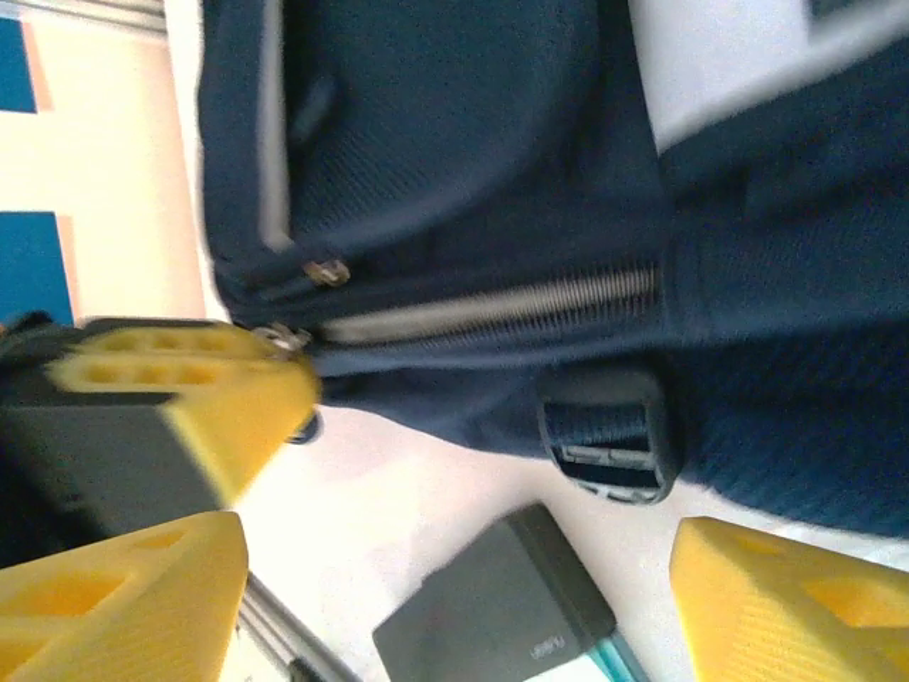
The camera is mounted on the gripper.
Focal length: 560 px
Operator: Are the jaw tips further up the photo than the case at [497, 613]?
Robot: Yes.
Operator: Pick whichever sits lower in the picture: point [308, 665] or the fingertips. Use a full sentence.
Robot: In the picture, point [308, 665] appears lower than the fingertips.
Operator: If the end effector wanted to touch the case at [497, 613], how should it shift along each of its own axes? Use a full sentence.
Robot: In the end effector's own frame, reaching the case at [497, 613] takes a move of 2 cm to the right, 17 cm down and 12 cm forward.
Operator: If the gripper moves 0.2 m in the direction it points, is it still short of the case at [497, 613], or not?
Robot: no
